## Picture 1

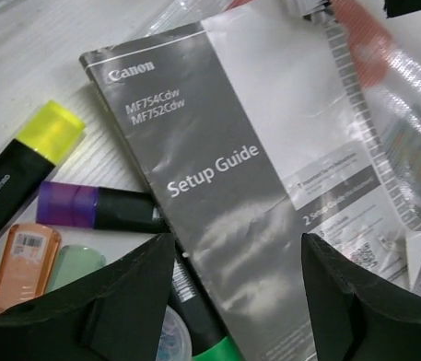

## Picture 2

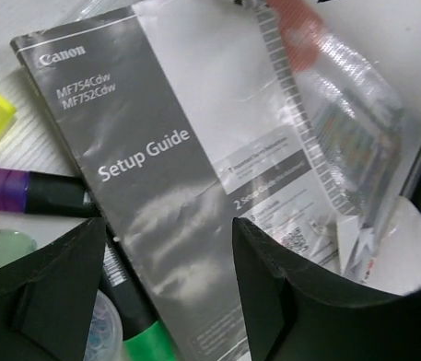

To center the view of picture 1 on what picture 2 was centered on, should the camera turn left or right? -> right
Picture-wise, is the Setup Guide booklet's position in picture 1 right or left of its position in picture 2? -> right
